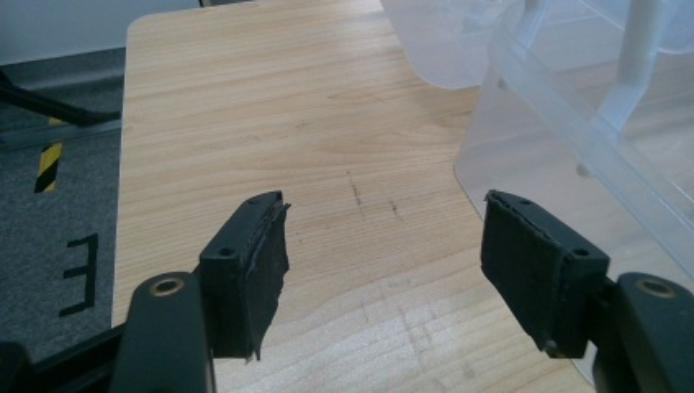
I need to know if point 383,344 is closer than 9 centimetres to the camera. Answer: No.
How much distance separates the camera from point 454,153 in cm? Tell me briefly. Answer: It's roughly 26.0 centimetres from the lens.
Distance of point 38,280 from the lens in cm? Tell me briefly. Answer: 80.3 centimetres from the camera.
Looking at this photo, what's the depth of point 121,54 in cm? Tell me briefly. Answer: It's about 122.4 centimetres away.
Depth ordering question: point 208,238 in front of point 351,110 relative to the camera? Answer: Yes.
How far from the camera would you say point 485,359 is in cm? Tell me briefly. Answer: Its depth is about 17.8 centimetres.
